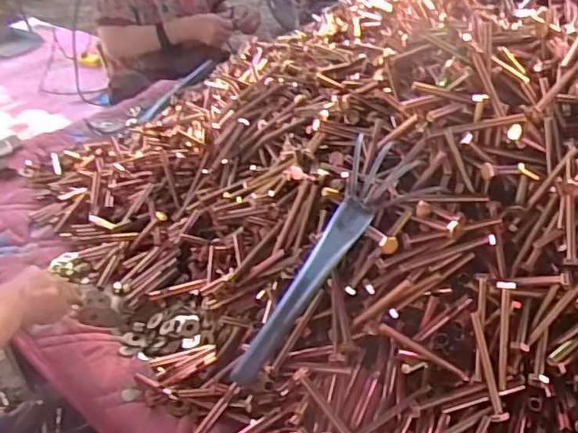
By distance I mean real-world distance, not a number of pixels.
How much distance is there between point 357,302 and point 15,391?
866 millimetres

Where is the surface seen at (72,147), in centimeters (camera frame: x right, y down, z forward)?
(-43.6, -13.9, 121.9)

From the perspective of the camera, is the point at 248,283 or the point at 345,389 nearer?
the point at 345,389

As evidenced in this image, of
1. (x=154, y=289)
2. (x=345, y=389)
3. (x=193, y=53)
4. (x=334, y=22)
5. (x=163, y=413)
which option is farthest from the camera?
(x=193, y=53)

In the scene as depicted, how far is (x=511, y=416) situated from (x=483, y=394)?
1.32 inches

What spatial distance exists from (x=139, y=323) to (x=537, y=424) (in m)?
0.503

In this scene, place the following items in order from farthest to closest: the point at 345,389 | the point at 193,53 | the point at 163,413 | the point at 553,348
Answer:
the point at 193,53
the point at 163,413
the point at 345,389
the point at 553,348

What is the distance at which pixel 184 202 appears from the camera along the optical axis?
2.935 feet

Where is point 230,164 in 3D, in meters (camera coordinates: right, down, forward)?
(-0.086, -0.077, 0.881)

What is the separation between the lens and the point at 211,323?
0.708 m

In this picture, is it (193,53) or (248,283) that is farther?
(193,53)

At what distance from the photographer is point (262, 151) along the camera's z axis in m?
0.890

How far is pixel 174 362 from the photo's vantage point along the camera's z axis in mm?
693

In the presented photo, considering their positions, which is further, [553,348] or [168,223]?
[168,223]

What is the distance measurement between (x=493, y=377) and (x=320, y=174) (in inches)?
11.16

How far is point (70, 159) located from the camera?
1.139 m

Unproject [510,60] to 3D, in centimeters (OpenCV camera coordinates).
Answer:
(25.6, -18.0, 64.6)

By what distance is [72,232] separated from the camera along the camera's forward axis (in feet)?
3.049

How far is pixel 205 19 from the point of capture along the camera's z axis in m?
1.601

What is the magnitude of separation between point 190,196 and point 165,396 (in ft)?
1.117

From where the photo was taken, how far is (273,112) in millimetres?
919

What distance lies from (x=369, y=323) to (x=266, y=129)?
0.417 metres

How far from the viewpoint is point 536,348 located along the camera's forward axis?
522 millimetres
